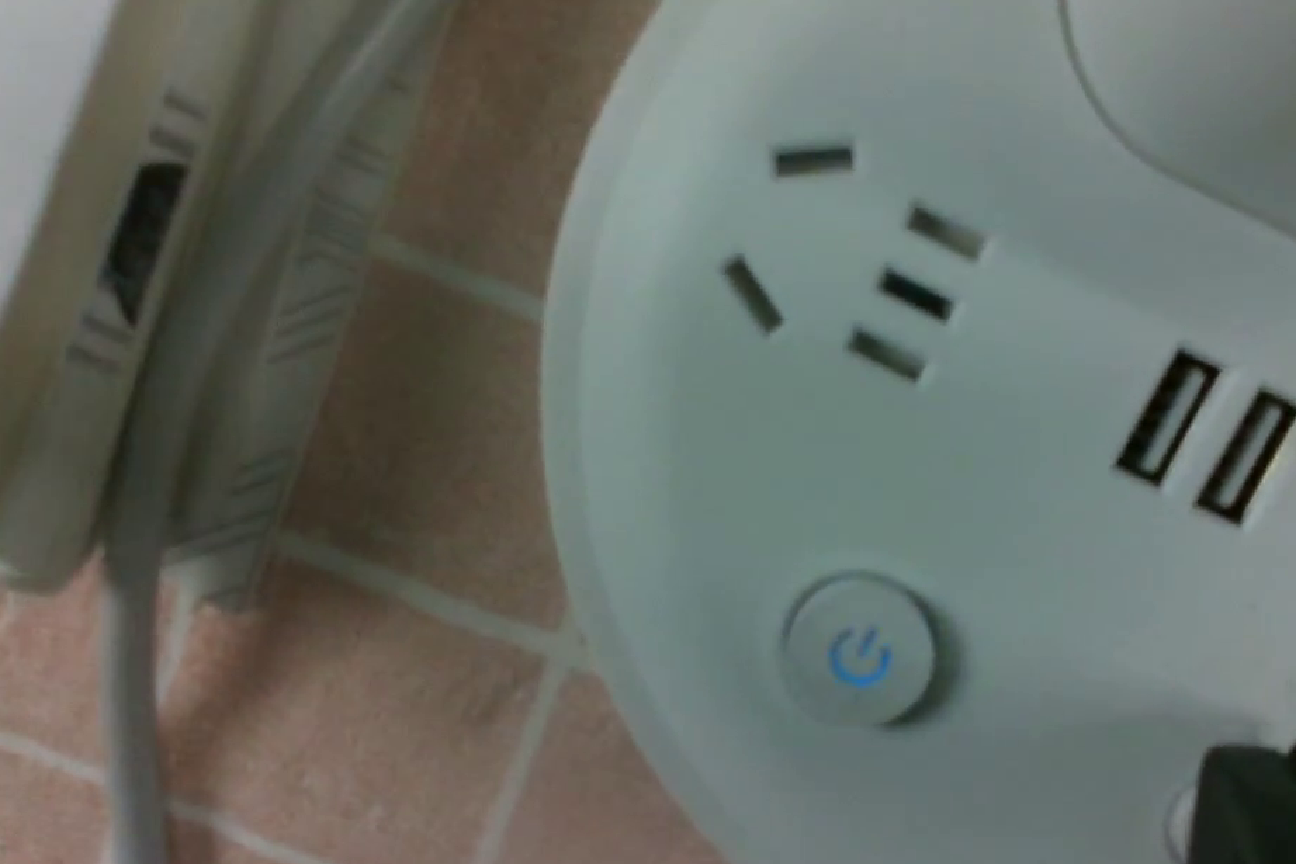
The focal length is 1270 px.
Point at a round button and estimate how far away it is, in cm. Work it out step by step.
Location: (858, 648)
Opposite edges: (782, 650), (934, 650)
Size in the image = 934 - 782 = 152 px
Real size: about 1.5 cm
Distance from the camera = focal length * real size / size in the image = 1270 * 1.5 / 152 = 12.5 cm
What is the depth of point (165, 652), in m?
0.164
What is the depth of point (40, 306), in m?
0.126
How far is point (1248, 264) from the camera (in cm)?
11.8
